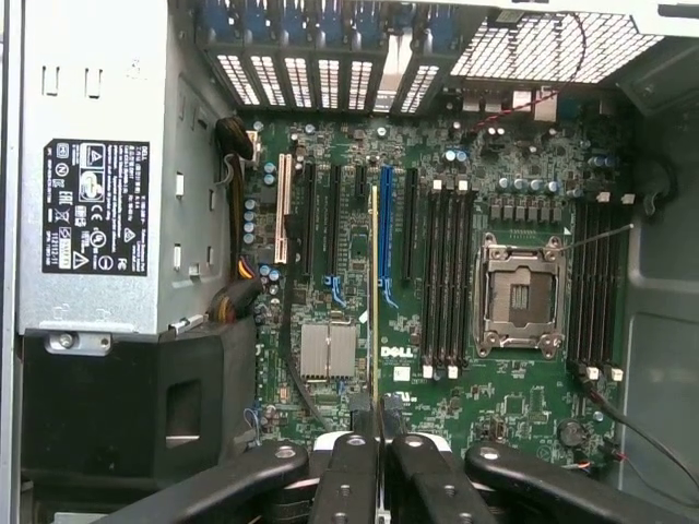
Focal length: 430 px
From where this photo was taken, how far away is the motherboard at (437, 388)? Measure in mm. No need to be exact. Tell me briefly. (Use null if it's out of view.)
Answer:
360 mm.
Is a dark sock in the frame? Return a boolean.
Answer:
False
